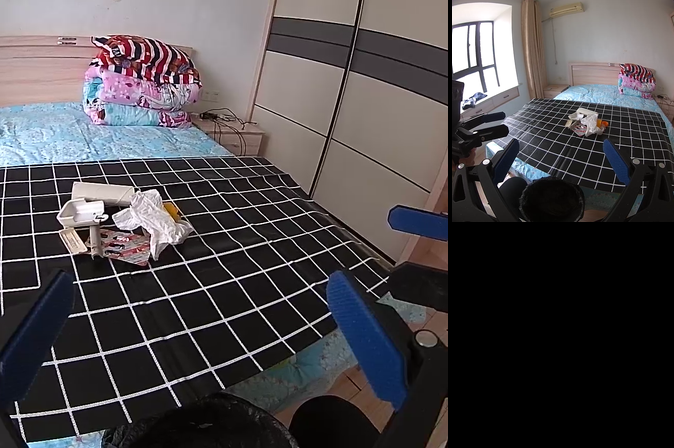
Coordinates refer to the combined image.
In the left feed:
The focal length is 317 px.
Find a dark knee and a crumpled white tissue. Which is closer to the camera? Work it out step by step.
Dark knee: at (333, 430), depth ~ 33.5 cm
Crumpled white tissue: at (156, 222), depth ~ 37.3 cm
Compare the depths: 33.5 < 37.3
Closer: dark knee
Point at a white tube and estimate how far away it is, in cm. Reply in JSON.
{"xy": [104, 192], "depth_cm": 43.6}
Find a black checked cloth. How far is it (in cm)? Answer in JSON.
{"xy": [220, 296], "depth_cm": 33.5}
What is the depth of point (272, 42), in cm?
213.4
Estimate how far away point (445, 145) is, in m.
1.180
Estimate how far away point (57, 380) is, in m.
0.206
